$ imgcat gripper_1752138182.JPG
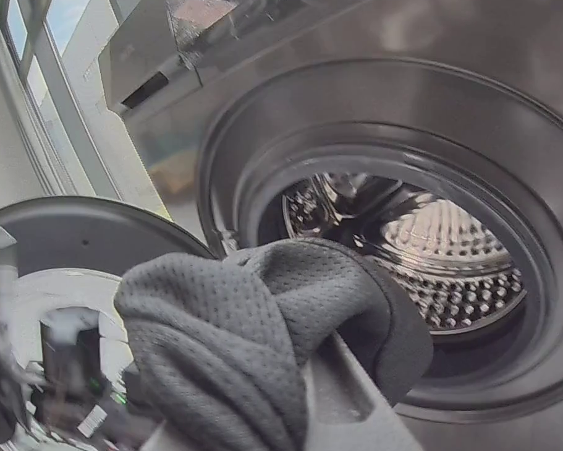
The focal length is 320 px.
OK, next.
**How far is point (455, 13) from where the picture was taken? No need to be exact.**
0.13 m

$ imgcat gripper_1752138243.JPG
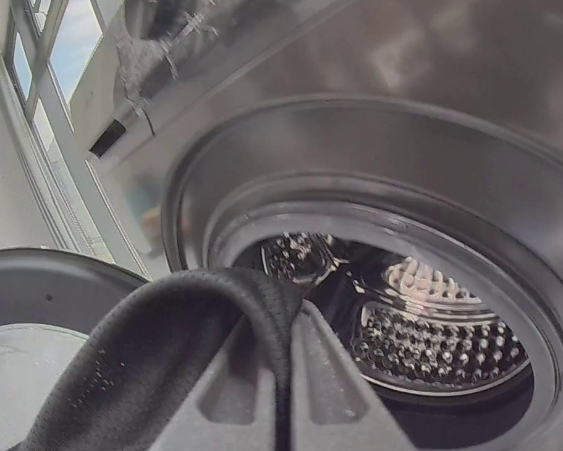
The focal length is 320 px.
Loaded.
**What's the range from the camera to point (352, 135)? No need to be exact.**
0.16 m

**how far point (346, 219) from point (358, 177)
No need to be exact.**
0.03 m

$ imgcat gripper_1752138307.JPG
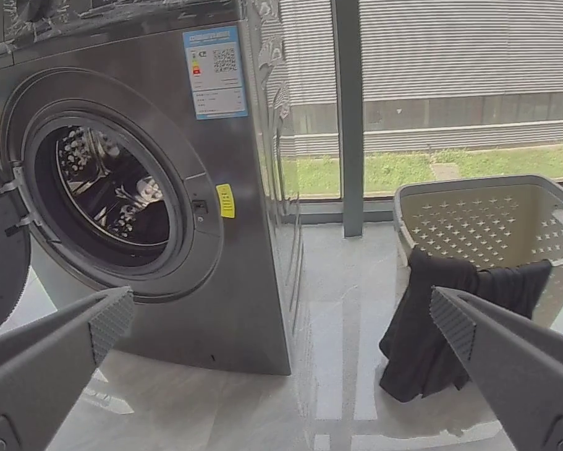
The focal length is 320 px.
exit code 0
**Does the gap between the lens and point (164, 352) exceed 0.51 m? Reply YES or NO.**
YES

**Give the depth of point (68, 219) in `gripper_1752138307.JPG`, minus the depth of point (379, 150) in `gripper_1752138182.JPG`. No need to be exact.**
0.37 m

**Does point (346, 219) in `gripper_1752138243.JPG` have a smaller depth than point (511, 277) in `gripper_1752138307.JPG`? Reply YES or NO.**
YES

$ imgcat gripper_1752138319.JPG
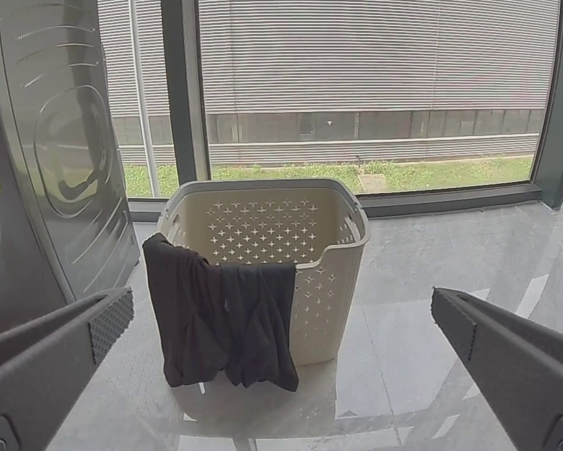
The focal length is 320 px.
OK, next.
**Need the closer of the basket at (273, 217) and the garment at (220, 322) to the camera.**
the garment

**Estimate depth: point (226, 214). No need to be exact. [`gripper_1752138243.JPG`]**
0.27 m

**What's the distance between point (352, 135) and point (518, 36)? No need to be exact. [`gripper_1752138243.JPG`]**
0.09 m

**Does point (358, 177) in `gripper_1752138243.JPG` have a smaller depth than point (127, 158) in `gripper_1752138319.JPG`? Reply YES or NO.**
YES

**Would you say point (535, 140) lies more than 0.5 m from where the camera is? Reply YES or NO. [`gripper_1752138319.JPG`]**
YES

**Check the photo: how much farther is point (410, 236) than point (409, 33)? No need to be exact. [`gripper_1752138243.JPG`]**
0.06 m

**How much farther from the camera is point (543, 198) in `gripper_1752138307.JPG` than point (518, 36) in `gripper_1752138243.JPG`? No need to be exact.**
0.52 m

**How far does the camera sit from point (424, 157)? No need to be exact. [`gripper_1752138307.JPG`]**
1.05 m

